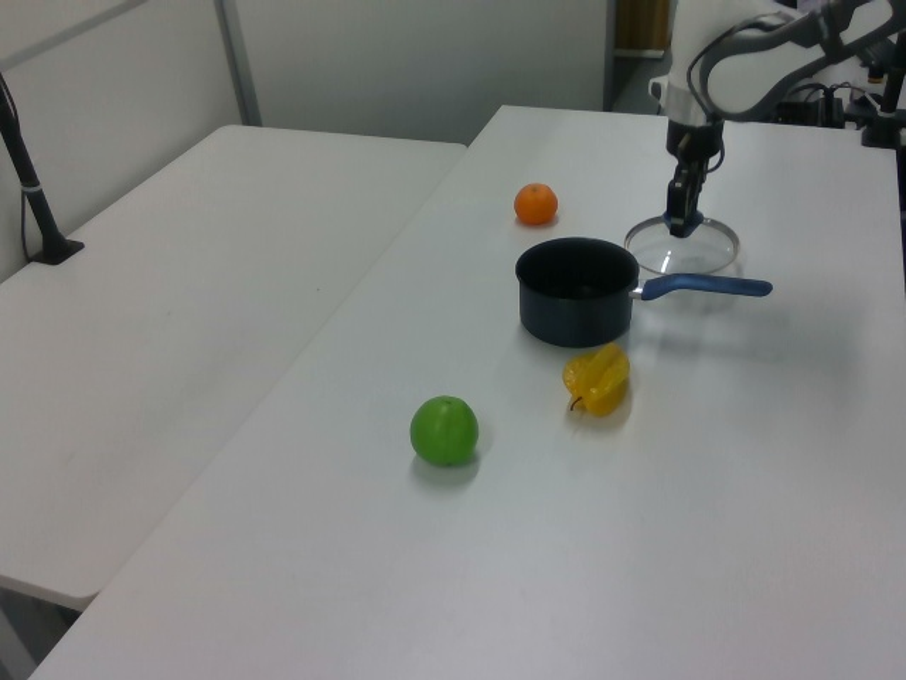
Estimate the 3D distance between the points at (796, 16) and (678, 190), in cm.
25.9
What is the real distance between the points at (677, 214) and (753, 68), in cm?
28.1
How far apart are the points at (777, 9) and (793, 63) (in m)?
0.138
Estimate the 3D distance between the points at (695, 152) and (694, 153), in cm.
0.3
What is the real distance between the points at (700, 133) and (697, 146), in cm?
1.9
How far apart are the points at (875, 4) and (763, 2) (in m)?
0.182
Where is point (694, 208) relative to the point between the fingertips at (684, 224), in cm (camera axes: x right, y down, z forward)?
1.7, -2.5, 0.8
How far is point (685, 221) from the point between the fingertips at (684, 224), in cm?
4.5
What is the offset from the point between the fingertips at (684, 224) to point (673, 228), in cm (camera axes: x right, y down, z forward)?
-2.6, 1.1, -3.5
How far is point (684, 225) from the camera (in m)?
1.263
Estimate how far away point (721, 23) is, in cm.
106.8
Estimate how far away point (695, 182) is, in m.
1.225
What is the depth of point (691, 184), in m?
1.225
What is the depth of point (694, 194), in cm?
123.0
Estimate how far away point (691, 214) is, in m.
1.318
